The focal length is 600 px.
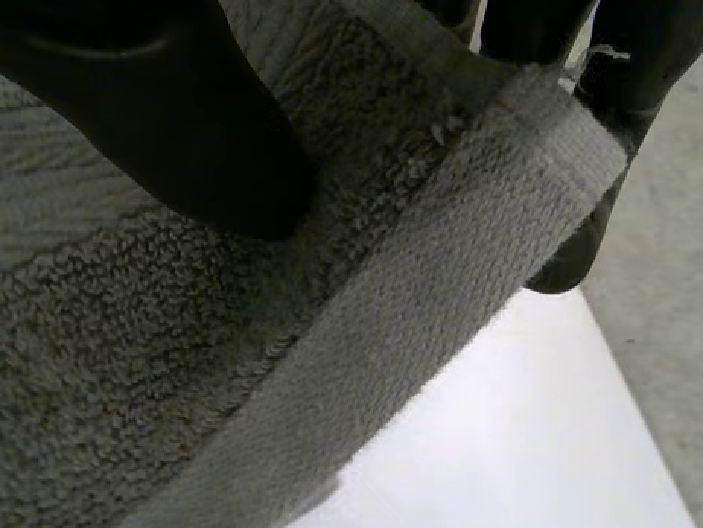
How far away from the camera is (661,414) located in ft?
1.615

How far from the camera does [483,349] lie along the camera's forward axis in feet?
1.100

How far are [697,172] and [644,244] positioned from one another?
0.066 metres

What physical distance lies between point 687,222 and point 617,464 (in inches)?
7.70

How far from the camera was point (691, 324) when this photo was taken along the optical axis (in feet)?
1.545

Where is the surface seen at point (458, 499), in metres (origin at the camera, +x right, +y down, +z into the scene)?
(0.048, 0.105, 0.260)

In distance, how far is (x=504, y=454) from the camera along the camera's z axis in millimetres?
302

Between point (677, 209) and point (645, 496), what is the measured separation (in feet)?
0.723

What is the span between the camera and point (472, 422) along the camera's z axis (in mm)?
293

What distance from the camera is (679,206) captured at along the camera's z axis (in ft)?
1.523

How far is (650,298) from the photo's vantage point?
0.486 m

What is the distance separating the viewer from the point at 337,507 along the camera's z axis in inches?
8.25

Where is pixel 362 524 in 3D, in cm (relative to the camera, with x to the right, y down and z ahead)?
(0.4, 9.6, 21.5)

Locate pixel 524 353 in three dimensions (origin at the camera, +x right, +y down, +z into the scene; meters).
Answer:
(0.108, 0.056, 0.372)

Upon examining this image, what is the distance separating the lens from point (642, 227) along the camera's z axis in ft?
1.582
